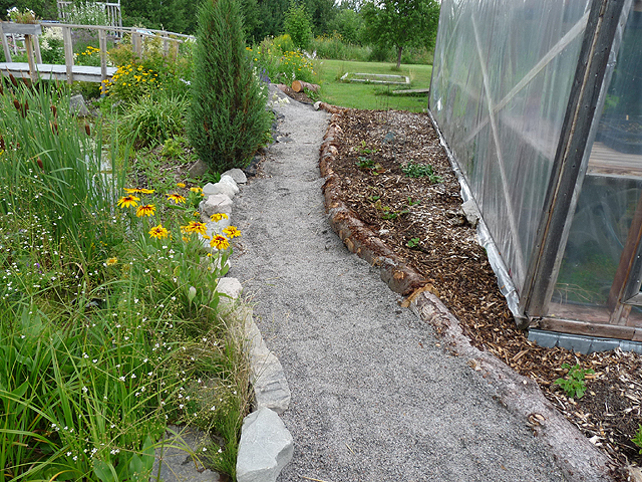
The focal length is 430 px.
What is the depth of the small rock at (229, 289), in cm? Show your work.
Edges: (218, 282), (242, 291)
True span ≈ 16.9 cm
Span in pixels = √((242 − 218)² + (291 − 282)²) = 26 px
Distance = focal length × true span ÷ span in pixels = 430 × 16.9 ÷ 26 = 279.5 cm
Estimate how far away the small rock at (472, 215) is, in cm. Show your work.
Edges: (464, 201), (476, 226)
True span ≈ 24.3 cm
Span in pixels = √((476 − 464)² + (226 − 201)²) = 28 px
Distance = focal length × true span ÷ span in pixels = 430 × 24.3 ÷ 28 = 373.2 cm
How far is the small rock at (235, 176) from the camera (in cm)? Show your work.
Edges: (224, 172), (246, 182)
True span ≈ 28.2 cm
Span in pixels = √((246 − 224)² + (182 − 172)²) = 24 px
Distance = focal length × true span ÷ span in pixels = 430 × 28.2 ÷ 24 = 505.2 cm
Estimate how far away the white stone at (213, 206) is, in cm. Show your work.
Edges: (199, 205), (232, 205)
True span ≈ 31.9 cm
Span in pixels = 232 − 199 = 33 px
Distance = focal length × true span ÷ span in pixels = 430 × 31.9 ÷ 33 = 415.7 cm
